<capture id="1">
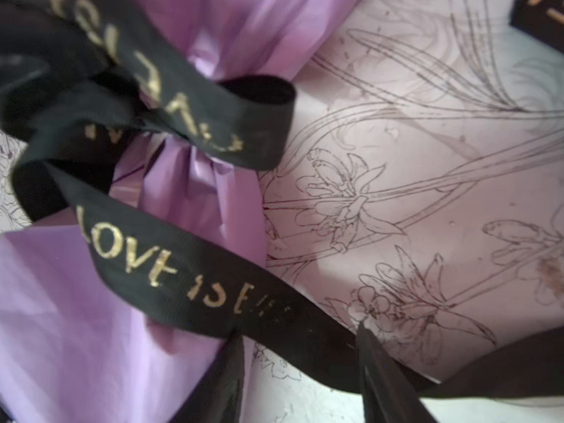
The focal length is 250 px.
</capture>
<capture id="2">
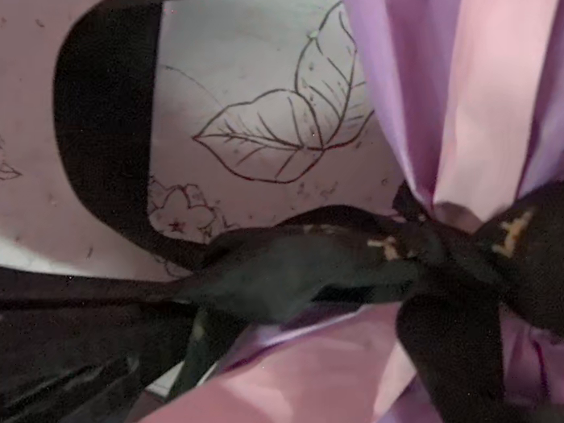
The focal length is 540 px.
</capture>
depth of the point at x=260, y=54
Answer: 0.166 m
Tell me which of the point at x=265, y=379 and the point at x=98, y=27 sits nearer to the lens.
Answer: The point at x=265, y=379
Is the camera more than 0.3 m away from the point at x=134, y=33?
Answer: No
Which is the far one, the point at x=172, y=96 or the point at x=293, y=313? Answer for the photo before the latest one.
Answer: The point at x=293, y=313
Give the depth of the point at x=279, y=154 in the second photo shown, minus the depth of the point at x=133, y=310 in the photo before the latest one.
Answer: 0.081 m
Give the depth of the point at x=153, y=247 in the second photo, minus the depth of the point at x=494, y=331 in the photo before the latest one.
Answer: 0.090 m
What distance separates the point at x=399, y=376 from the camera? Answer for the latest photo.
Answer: 0.107 m
